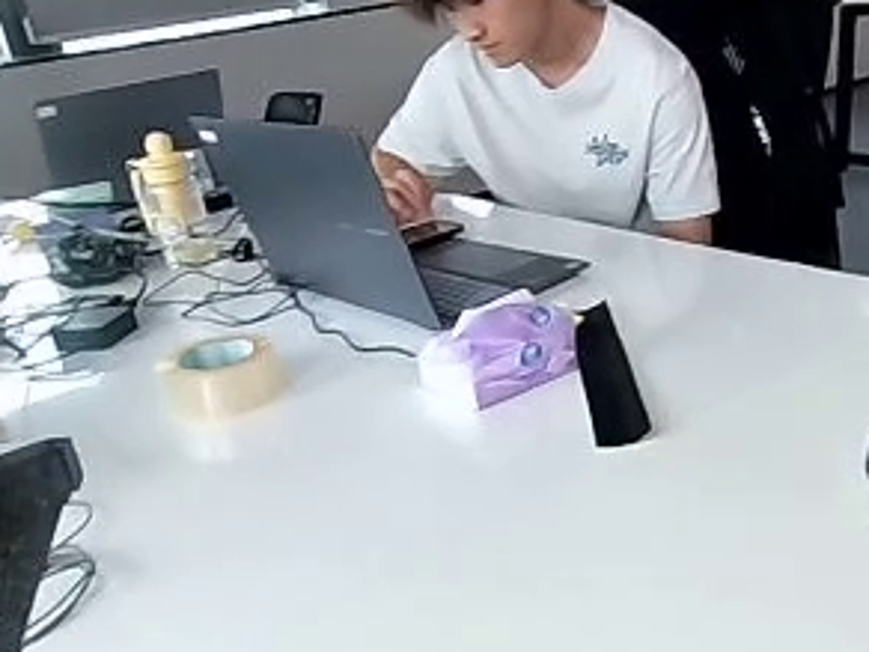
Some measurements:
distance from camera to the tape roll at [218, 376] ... 83.4 centimetres.
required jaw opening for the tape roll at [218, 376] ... 10.6 centimetres.
